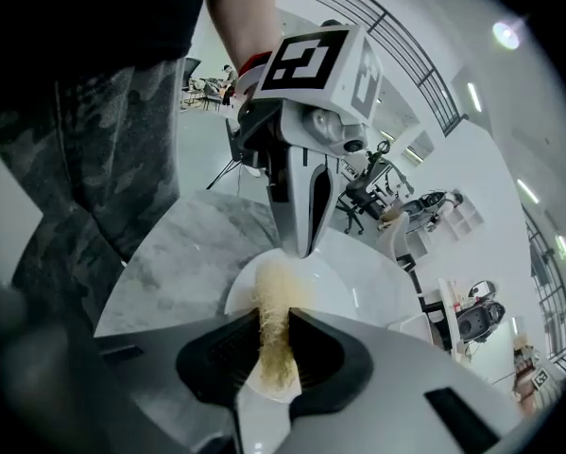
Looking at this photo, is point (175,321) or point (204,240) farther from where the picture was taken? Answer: point (204,240)
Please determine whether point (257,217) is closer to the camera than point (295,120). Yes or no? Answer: no
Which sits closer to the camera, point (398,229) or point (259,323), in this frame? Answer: point (259,323)
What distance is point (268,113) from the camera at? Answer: 8.4 centimetres
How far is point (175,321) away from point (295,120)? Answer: 16.9 centimetres
